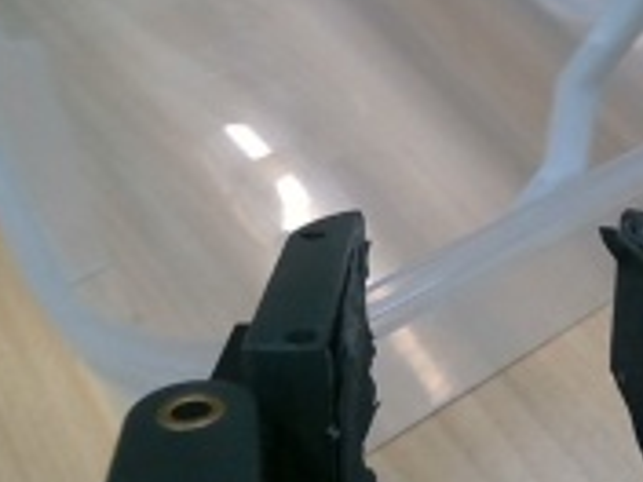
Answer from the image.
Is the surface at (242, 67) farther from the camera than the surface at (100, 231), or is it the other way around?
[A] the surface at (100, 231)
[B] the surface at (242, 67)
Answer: B
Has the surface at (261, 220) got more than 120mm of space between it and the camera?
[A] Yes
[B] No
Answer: A
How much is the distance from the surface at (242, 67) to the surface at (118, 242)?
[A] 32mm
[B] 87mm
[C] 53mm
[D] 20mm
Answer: B
